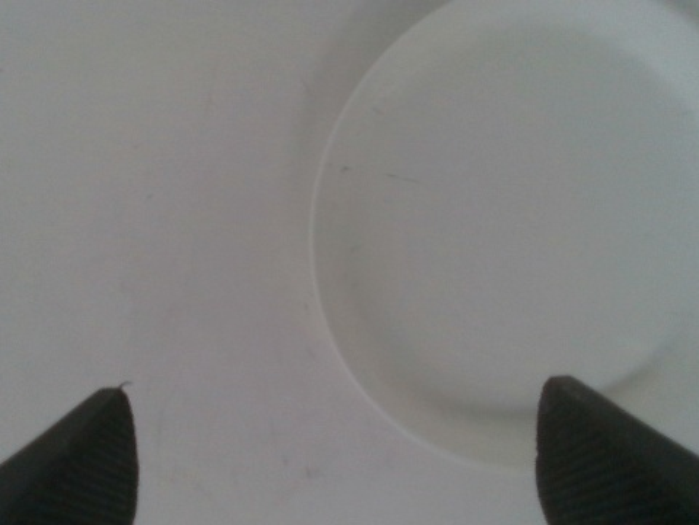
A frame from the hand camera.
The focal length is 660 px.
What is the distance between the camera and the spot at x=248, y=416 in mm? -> 254 millimeters
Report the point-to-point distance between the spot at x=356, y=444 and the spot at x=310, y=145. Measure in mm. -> 119 millimeters
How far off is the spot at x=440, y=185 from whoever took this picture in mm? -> 253 millimeters
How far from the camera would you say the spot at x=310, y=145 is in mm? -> 248 millimeters
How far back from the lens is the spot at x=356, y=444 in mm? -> 264 millimeters
